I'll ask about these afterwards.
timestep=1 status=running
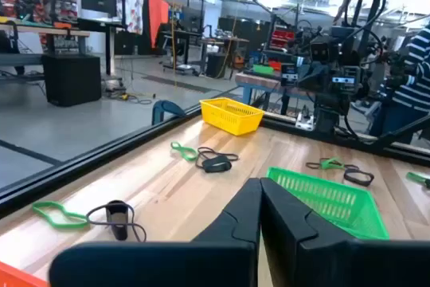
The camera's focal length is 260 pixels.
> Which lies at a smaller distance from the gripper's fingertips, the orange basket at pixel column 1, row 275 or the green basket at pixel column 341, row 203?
orange basket
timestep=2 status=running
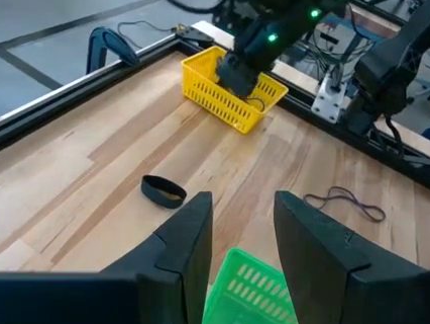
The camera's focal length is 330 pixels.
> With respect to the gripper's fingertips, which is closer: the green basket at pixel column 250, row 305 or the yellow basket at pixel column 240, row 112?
green basket
